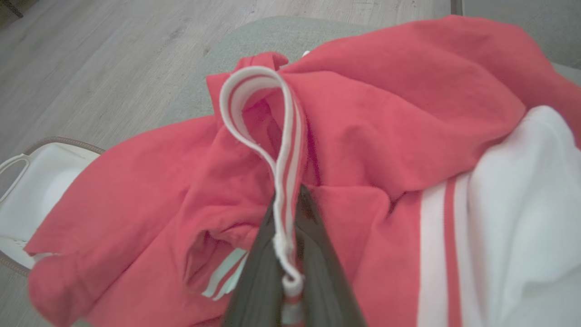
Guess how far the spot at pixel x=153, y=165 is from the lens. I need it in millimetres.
That's 136 mm.
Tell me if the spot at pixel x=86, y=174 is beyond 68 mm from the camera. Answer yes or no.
yes
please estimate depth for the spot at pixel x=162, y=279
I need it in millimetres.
110 mm or so.
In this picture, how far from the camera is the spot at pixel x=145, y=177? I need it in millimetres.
The camera is 132 mm from the spot at pixel x=145, y=177.
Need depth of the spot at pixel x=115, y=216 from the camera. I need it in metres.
I'd estimate 0.121 m.
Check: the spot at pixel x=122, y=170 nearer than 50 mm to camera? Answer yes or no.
no
